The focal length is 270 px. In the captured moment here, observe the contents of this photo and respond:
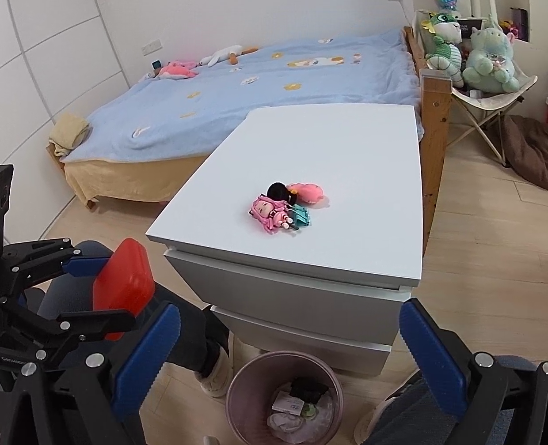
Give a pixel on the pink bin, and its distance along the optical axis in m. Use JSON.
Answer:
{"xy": [285, 404], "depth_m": 0.504}

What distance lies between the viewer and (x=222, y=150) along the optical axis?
1.552 ft

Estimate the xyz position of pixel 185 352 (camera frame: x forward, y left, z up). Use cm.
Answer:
(50.5, 18.9, -27.3)

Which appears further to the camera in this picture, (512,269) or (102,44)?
(102,44)

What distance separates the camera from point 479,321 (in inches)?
21.59

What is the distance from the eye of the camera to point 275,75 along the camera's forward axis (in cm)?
107.2

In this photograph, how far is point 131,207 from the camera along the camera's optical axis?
138.7cm

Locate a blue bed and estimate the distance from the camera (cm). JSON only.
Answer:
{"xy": [252, 87], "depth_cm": 99.4}

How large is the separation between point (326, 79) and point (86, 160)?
3.832 ft

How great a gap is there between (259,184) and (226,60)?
5.312 feet

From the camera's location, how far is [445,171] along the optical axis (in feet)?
3.223

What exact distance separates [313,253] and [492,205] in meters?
0.962

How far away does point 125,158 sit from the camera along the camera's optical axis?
0.922 metres

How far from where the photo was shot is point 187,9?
143.5 centimetres

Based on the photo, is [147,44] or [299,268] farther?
[147,44]

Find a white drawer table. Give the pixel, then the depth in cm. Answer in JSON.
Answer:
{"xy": [331, 189], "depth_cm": 32.3}

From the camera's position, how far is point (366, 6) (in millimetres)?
1101

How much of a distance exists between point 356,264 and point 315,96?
0.558 m

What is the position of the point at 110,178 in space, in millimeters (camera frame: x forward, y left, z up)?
(1101, 771, 208)

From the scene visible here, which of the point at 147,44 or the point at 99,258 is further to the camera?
the point at 147,44
